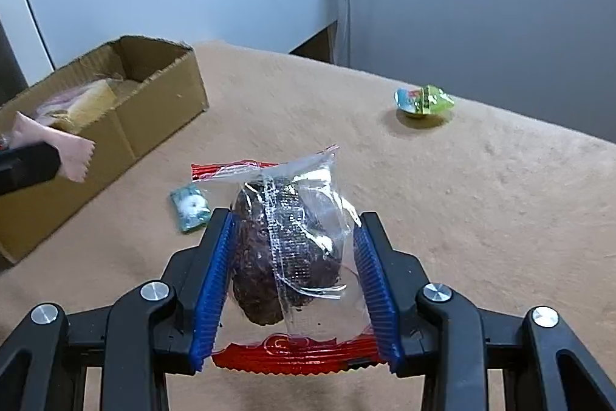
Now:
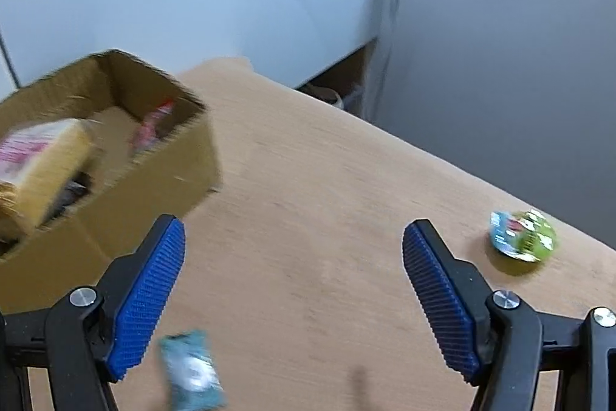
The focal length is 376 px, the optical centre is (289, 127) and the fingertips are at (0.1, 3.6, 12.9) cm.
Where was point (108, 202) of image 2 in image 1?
[131, 107]
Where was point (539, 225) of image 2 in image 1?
[435, 93]
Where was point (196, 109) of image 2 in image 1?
[185, 51]
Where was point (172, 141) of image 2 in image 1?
[171, 67]
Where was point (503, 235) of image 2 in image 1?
[405, 100]
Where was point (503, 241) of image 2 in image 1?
[405, 104]
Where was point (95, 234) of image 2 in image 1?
[124, 128]
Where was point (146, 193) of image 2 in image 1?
[156, 104]
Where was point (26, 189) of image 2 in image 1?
[75, 114]
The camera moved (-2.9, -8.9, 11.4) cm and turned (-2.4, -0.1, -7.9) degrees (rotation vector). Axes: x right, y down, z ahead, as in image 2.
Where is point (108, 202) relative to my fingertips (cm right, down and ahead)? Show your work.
Same point in image 1: (131, 107)
Lens distortion: too large to triangulate
Estimated depth ≈ 18.5 cm
Right of the camera ≈ -9.9 cm
Down from the camera ≈ 4.1 cm
Offset = (right, down, depth) - fingertips = (-9.9, 4.1, 18.5) - (0.1, 3.6, 12.9) = (-10.0, 0.5, 5.6) cm
Is that point where the fingertips would close? no
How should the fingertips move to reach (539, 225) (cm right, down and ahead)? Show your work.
Same point in image 1: (435, 93)
Lens distortion: too large to triangulate
Estimated depth ≈ 19.8 cm
Right of the camera ≈ 16.2 cm
Down from the camera ≈ 6.4 cm
Offset = (right, down, depth) - fingertips = (16.2, 6.4, 19.8) - (0.1, 3.6, 12.9) = (16.1, 2.8, 6.9) cm
Is that point where the fingertips would close? no
